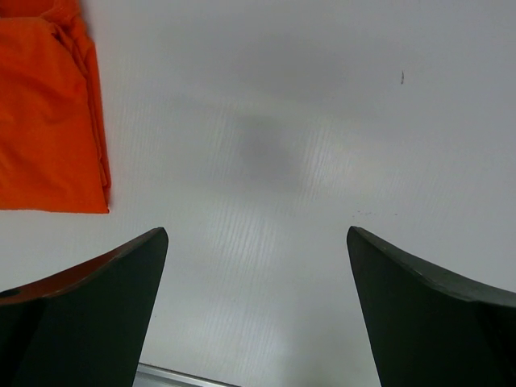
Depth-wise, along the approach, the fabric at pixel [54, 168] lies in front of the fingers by 5.8 in.
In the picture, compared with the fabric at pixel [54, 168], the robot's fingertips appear lower.
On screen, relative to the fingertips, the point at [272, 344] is lower.
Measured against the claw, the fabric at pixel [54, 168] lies left.
